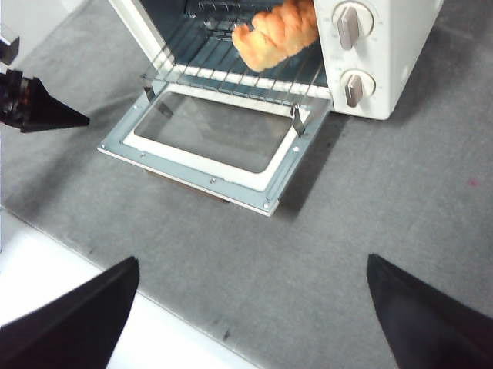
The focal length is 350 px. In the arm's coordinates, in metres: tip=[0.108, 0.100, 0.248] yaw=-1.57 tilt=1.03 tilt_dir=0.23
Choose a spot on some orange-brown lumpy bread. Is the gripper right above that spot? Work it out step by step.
Orange-brown lumpy bread: pixel (286, 30)
Spot straight below the gripper: (347, 365)
Gap right in the picture ≈ -0.001 m
Gap up in the picture ≈ 0.310 m
Picture right, in the arm's axes = (cos(yaw), sin(yaw)) = (cos(-1.57), sin(-1.57)) = (0.001, -1.000)
Picture up, in the arm's axes = (-sin(yaw), cos(yaw)) = (1.000, 0.001)
Move = gap right * picture right + gap up * picture up = -0.001 * (0.001, -1.000) + 0.310 * (1.000, 0.001) = (0.310, 0.001) m
Target = tip + move = (0.108, 0.100) + (0.310, 0.001) = (0.418, 0.101) m
Length of the move = sqrt(0.310^2 + 0.001^2) = 0.310 m
Lined up (within 0.02 m)? 0.310 >= 0.02, so no
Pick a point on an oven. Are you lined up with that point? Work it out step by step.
Oven: pixel (223, 128)
Spot straight below the gripper: (347, 365)
Gap right in the picture ≈ -0.127 m
Gap up in the picture ≈ 0.309 m
Picture right, in the arm's axes = (cos(yaw), sin(yaw)) = (cos(-1.57), sin(-1.57)) = (0.001, -1.000)
Picture up, in the arm's axes = (-sin(yaw), cos(yaw)) = (1.000, 0.001)
Move = gap right * picture right + gap up * picture up = -0.127 * (0.001, -1.000) + 0.309 * (1.000, 0.001) = (0.309, 0.127) m
Target = tip + move = (0.108, 0.100) + (0.309, 0.127) = (0.417, 0.227) m
Length of the move = sqrt(0.309^2 + 0.127^2) = 0.334 m
Lined up (within 0.02 m)? 0.334 >= 0.02, so no
